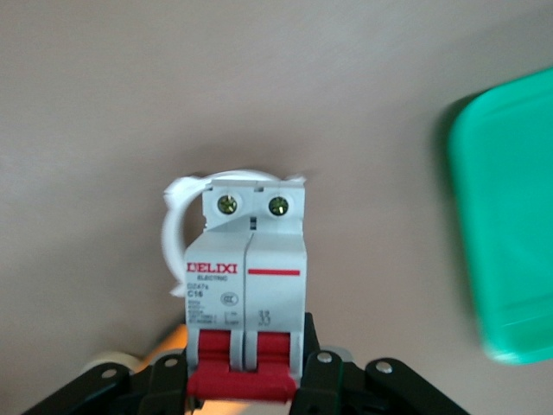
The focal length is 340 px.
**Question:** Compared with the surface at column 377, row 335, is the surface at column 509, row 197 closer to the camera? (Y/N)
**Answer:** Y

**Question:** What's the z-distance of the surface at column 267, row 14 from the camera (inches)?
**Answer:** Depth: 9.7 in.

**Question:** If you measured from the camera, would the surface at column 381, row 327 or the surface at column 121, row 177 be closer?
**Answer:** That's the surface at column 121, row 177.

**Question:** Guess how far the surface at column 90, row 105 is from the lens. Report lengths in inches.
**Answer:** About 10.4 in.

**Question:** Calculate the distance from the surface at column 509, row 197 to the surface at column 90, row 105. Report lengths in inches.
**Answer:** Approximately 14.3 in.

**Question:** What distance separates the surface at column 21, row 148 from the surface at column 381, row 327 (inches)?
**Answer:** It's about 14.4 in.

